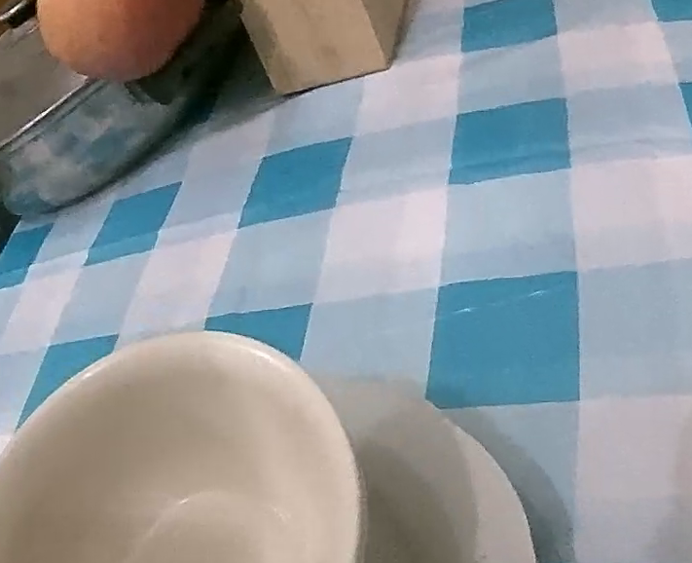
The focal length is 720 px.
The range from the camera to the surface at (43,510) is 17 centimetres.
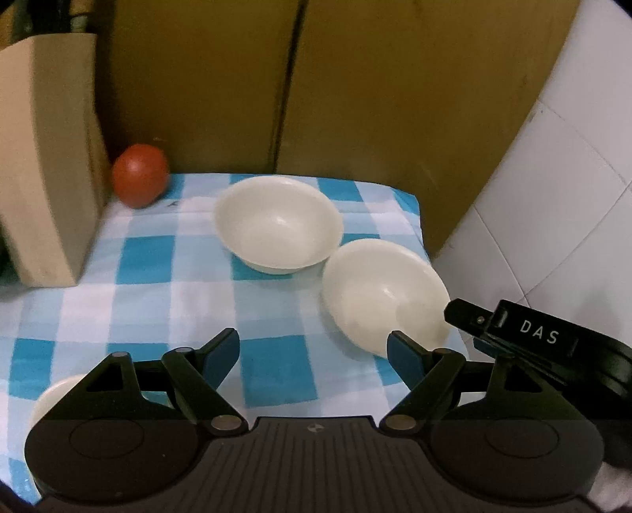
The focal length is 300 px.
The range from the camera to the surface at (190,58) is 22 centimetres.
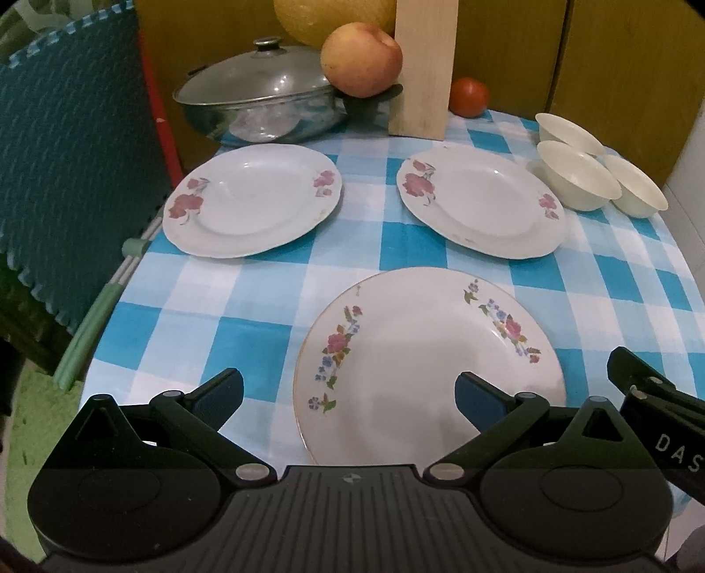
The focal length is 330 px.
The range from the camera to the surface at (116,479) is 5 centimetres.
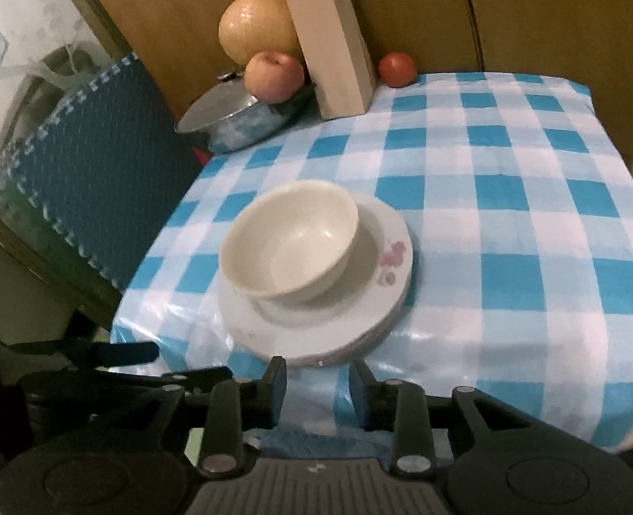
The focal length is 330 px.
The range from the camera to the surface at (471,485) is 4 centimetres.
